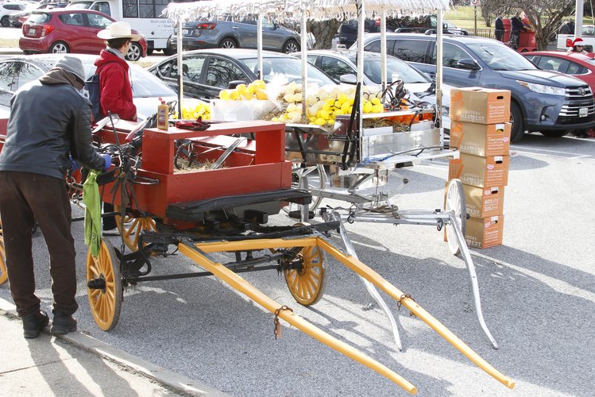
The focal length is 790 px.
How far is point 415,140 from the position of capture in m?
7.85

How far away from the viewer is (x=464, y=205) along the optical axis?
7.79 metres

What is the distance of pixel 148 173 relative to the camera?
5693 mm

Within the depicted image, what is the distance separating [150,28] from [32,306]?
2694 cm

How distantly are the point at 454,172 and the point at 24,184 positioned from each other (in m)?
4.65

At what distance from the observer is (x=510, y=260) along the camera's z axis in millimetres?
7834

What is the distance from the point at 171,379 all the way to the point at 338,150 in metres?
3.29

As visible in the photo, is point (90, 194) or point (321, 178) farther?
point (321, 178)

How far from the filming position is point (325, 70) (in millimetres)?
13890

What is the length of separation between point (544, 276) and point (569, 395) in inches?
100

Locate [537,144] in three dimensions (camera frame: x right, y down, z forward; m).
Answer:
(4.62, -1.05, 15.28)

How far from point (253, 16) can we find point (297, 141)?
6.05 ft

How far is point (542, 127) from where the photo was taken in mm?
14878

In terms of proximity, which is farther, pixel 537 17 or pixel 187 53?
pixel 537 17

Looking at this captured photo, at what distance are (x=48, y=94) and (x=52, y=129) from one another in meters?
0.24

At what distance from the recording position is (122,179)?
569 cm

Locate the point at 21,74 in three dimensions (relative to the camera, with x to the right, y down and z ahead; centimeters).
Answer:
(-413, -186, 1166)

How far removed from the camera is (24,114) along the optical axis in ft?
17.6

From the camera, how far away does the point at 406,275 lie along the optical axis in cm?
726

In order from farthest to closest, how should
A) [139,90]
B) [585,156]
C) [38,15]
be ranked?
[38,15] > [585,156] > [139,90]

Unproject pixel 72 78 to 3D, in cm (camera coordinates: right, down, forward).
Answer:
(-160, -85, 553)

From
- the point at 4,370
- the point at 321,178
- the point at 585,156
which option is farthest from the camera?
the point at 585,156

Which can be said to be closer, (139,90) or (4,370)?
(4,370)
